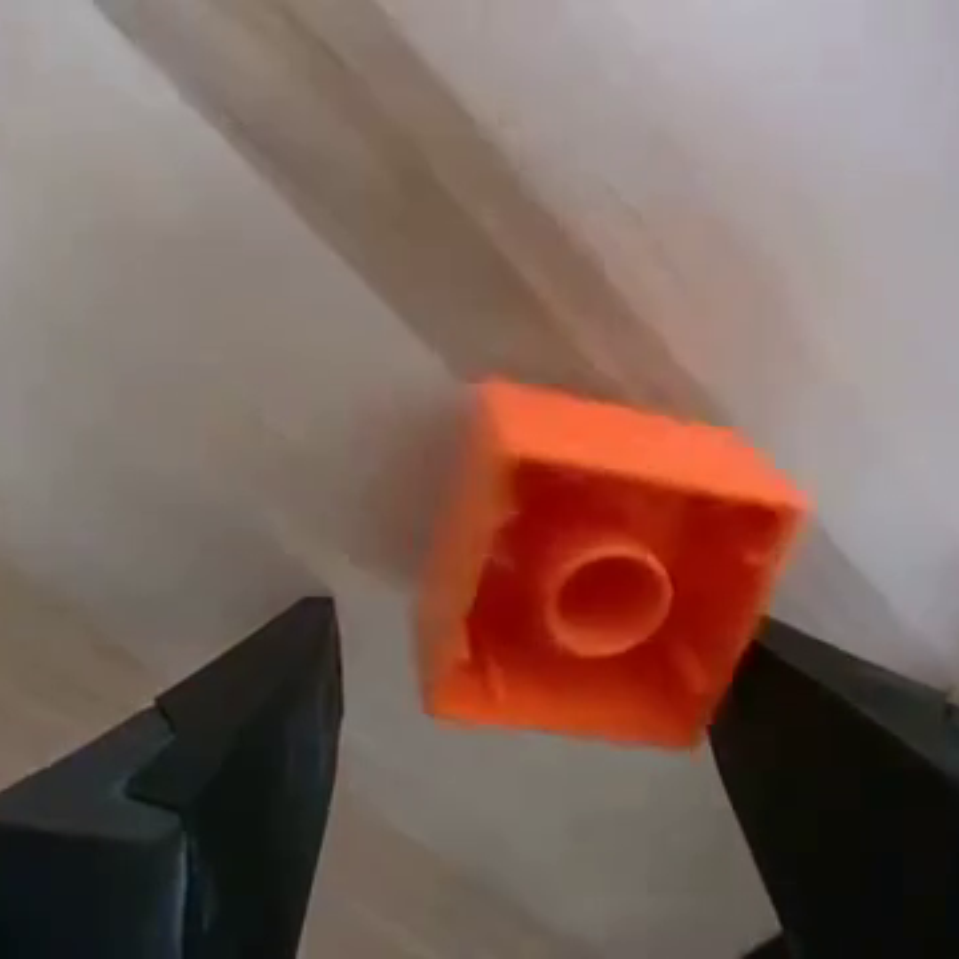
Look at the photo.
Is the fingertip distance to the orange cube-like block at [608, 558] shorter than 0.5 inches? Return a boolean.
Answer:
False
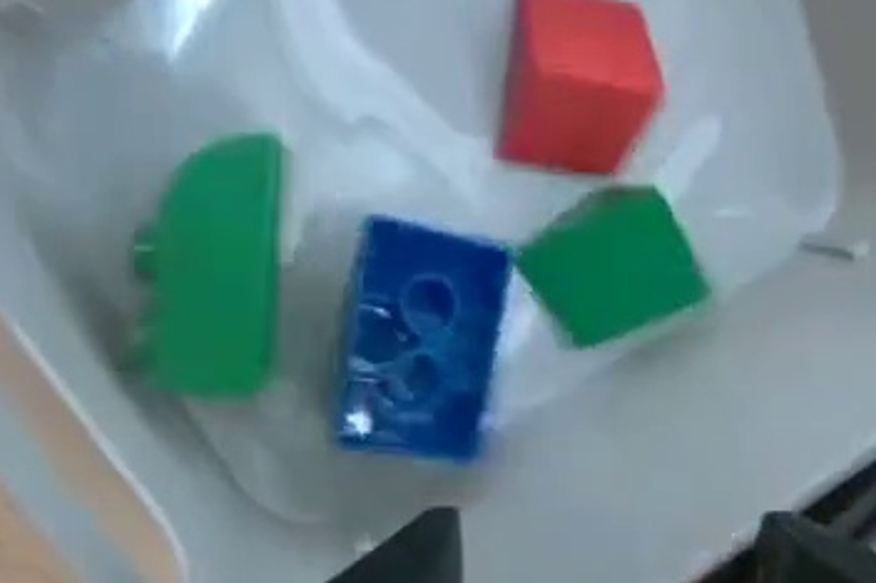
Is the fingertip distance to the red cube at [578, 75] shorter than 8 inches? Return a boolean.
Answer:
True
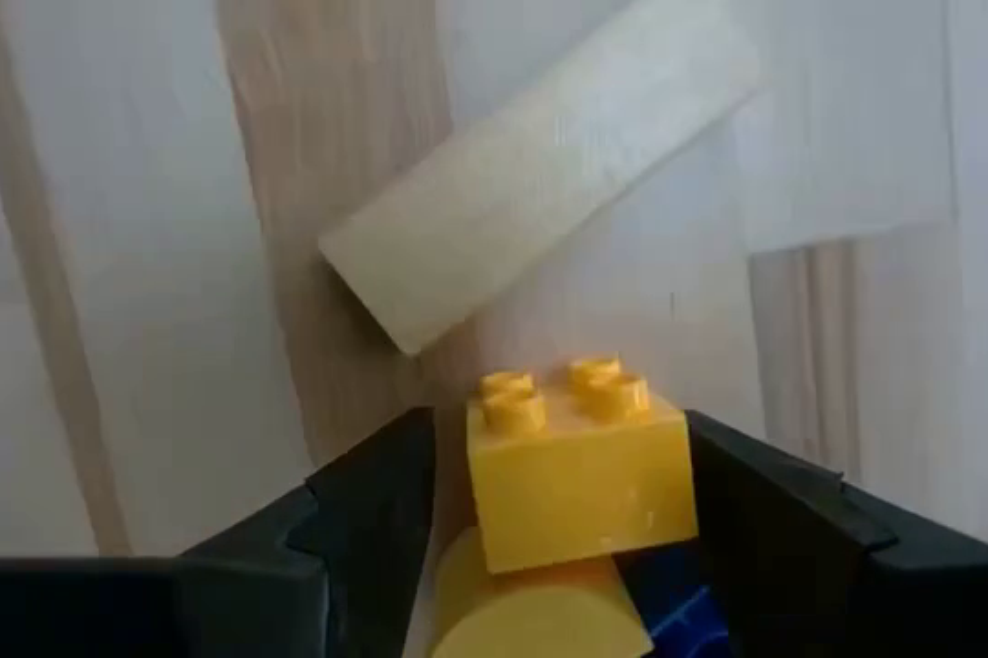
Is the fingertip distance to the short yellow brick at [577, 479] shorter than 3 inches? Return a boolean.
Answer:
True
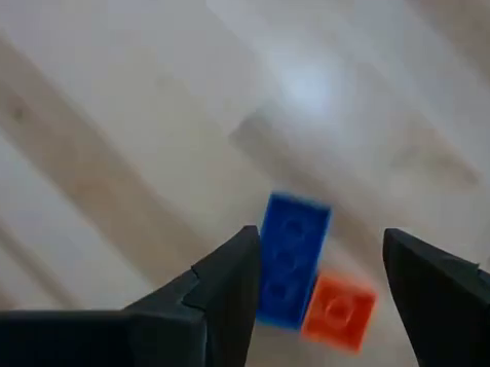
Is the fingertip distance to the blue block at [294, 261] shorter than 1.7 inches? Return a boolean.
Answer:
False
